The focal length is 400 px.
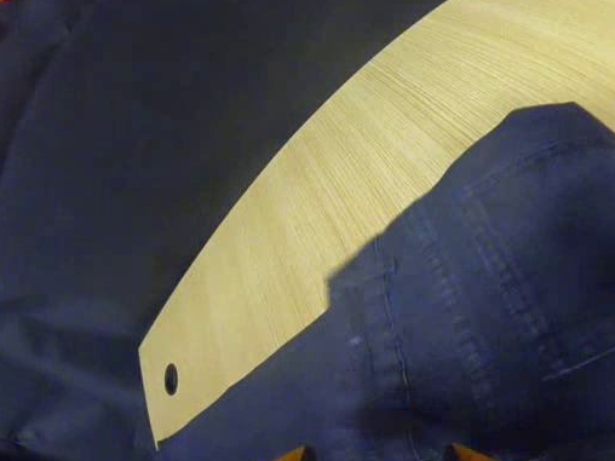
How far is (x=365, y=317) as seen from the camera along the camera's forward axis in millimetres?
268

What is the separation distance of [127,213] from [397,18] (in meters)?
0.40

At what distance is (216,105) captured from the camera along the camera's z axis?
14.85 inches

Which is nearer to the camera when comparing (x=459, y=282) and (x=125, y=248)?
(x=459, y=282)

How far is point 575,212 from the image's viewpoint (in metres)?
0.17

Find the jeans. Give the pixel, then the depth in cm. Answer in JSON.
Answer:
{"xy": [558, 309], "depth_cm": 16.1}

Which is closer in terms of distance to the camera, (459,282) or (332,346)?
(459,282)

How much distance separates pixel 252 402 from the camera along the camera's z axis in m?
0.35

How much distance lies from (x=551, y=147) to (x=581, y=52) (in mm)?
137

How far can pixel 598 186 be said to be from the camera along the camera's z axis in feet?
0.53

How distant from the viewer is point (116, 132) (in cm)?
34.8

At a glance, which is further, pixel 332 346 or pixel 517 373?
pixel 332 346

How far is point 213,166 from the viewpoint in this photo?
0.45 metres

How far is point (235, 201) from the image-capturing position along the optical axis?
20.15 inches

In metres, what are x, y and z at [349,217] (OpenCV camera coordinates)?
(0.037, -0.014, 0.344)

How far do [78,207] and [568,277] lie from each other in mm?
466

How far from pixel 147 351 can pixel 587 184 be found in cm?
75.9

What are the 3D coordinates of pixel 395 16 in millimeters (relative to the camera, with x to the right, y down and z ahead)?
(82, -273, 360)
